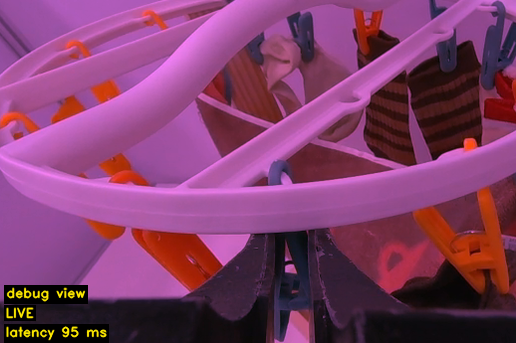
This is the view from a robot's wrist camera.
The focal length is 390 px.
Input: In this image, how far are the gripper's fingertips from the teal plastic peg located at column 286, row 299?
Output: About 2.9 centimetres
